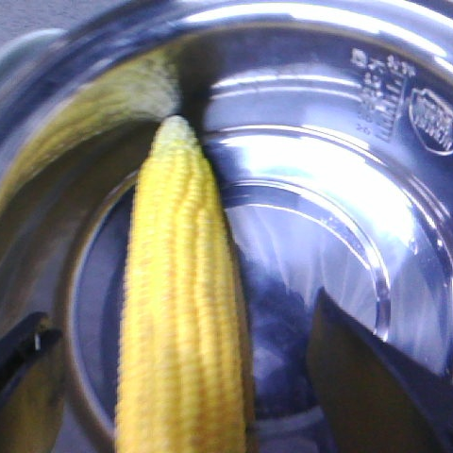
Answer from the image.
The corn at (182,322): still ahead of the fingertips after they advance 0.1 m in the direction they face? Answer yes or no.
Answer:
No
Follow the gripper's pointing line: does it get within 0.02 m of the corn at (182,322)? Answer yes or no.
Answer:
No
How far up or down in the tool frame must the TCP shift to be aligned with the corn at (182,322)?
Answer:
Down by 0.035 m
